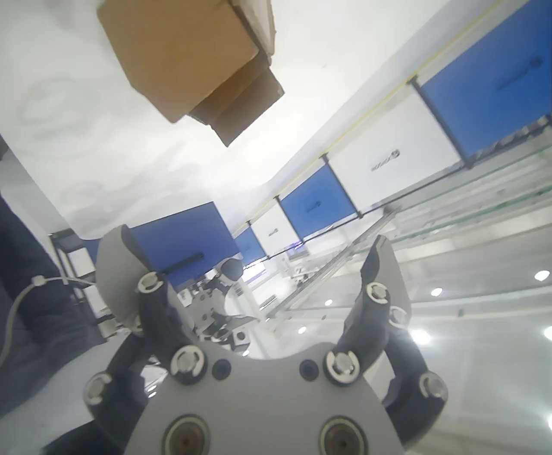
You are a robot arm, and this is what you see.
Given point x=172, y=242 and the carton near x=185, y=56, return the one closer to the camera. The carton near x=185, y=56 is nearer.
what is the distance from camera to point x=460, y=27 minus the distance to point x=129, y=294 Roughly 1.51 meters.
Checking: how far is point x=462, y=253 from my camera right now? Close to 4.30 meters.
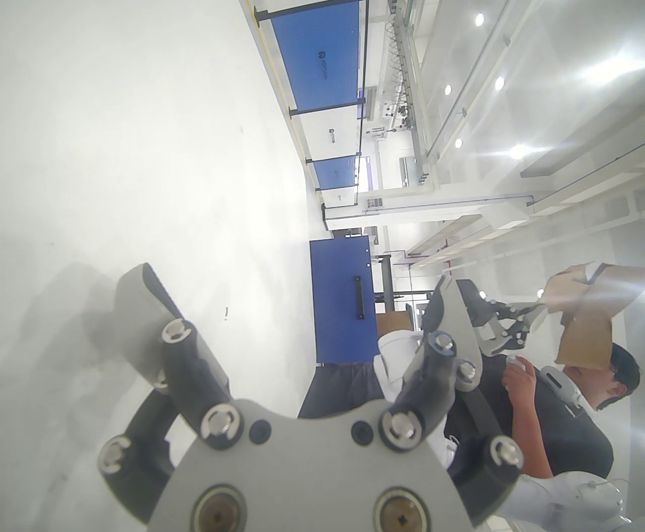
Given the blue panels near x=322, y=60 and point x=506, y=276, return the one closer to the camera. The blue panels near x=322, y=60 is nearer.
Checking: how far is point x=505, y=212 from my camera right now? Close to 5.06 meters.
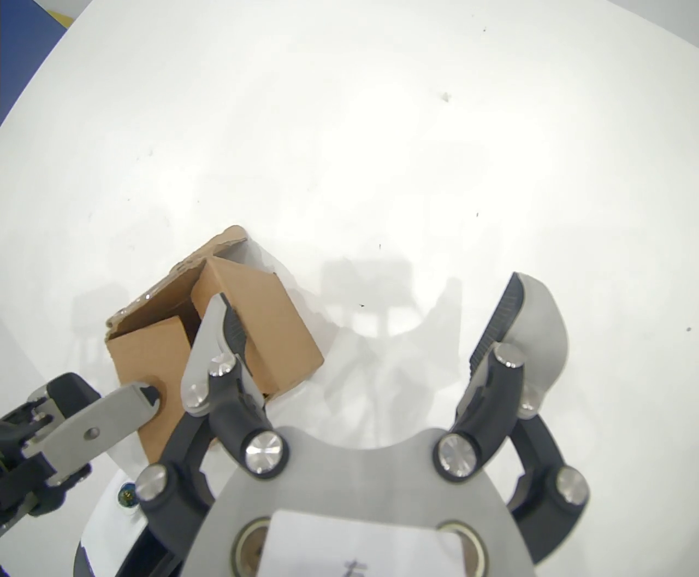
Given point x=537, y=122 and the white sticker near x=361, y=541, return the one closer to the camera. The white sticker near x=361, y=541 is nearer.
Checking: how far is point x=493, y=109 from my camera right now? Close to 0.21 meters.
